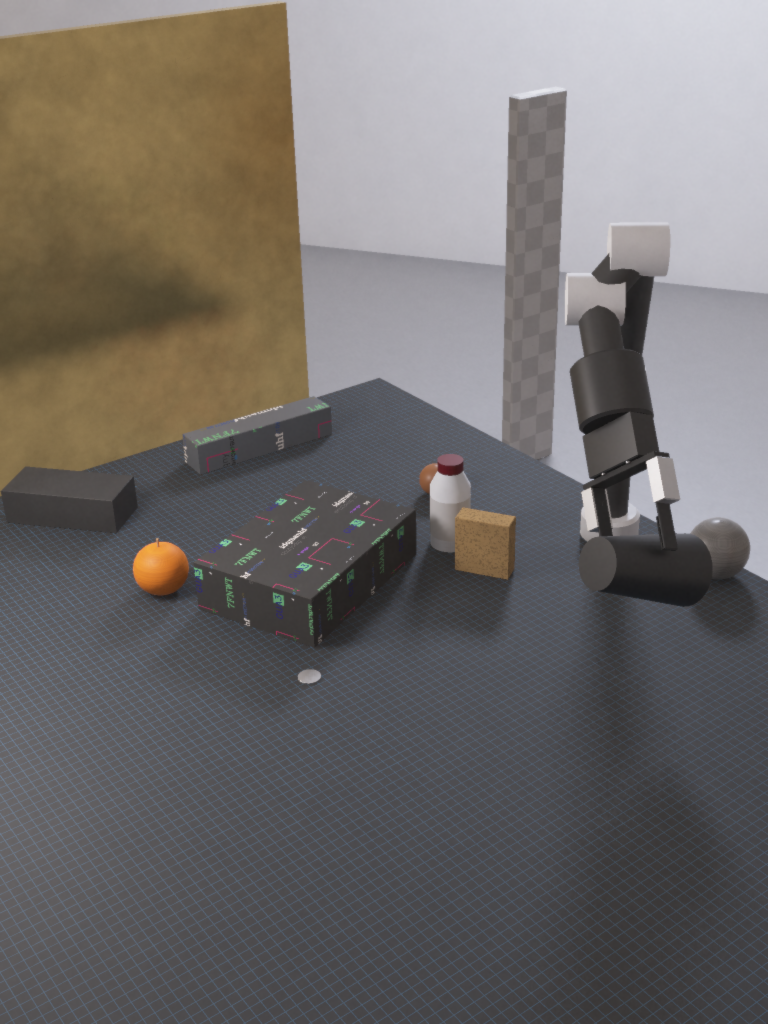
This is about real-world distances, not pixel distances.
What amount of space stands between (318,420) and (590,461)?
0.598 metres

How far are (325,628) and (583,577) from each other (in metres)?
0.304

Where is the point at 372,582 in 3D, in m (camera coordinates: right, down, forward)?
(-0.013, 0.078, 1.442)

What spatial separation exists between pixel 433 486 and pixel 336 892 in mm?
564

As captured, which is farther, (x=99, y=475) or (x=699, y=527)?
(x=99, y=475)

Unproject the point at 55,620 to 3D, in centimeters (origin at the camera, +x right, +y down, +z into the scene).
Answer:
(-35.9, 11.9, 142.1)

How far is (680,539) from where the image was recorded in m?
1.229

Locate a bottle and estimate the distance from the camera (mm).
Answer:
(447, 500), 1493 mm

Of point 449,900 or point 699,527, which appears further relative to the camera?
point 699,527

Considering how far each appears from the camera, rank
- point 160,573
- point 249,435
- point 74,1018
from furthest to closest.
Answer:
point 249,435 > point 160,573 > point 74,1018

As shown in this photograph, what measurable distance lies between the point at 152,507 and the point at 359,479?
0.879 feet

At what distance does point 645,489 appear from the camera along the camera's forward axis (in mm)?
3296

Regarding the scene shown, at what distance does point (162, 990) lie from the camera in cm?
97.9

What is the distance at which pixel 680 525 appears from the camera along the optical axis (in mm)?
3132

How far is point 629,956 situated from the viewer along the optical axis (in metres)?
0.996

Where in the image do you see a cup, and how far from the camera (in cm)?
(648, 568), 119.1 cm

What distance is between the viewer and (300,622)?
135.7 cm

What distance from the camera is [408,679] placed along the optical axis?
4.302 ft

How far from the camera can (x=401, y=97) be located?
4.703 meters
